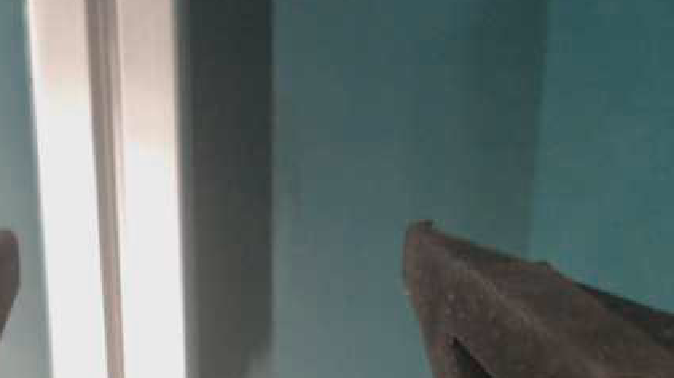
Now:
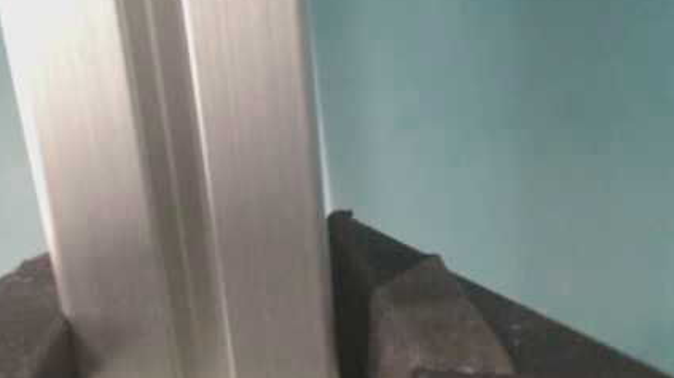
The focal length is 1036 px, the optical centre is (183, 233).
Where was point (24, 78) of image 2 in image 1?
moved
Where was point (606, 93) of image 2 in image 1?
out of view
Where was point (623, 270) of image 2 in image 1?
out of view
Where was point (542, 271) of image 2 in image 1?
out of view
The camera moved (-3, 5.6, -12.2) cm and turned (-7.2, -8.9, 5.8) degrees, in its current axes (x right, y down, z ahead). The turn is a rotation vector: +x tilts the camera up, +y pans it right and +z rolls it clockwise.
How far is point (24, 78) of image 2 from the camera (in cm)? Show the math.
Match in image 1: it moved, so can't triangulate
Estimated depth: about 10.9 cm
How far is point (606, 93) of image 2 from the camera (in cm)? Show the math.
Match in image 1: out of view, so can't triangulate
Estimated depth: about 39.8 cm
